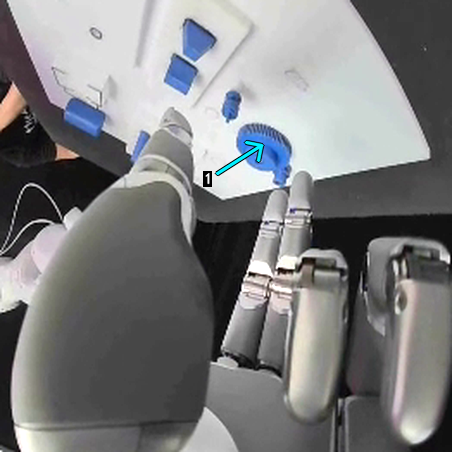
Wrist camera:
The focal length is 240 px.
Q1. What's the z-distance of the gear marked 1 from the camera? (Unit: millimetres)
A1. 227 mm.

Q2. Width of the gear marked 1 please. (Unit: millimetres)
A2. 42 mm.

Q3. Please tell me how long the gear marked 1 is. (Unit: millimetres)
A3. 66 mm.

